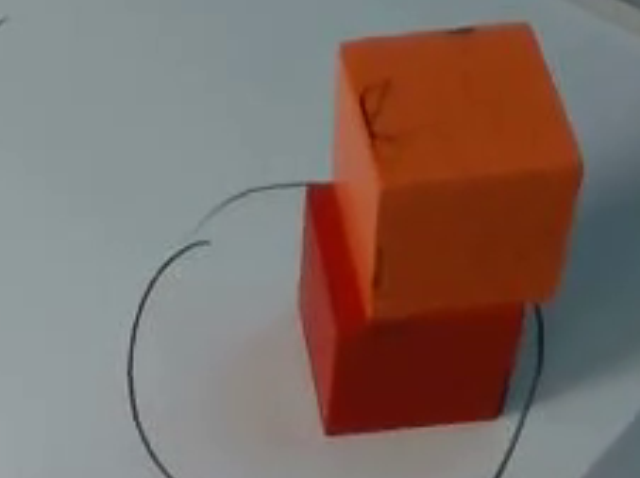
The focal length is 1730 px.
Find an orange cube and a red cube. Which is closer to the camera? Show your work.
Orange cube: at (454, 162), depth ≈ 41.3 cm
Red cube: at (412, 369), depth ≈ 46.5 cm
Comparison: 41.3 < 46.5
Answer: orange cube
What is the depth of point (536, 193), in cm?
41.8
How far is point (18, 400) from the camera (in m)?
0.49
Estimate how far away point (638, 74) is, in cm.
58.0
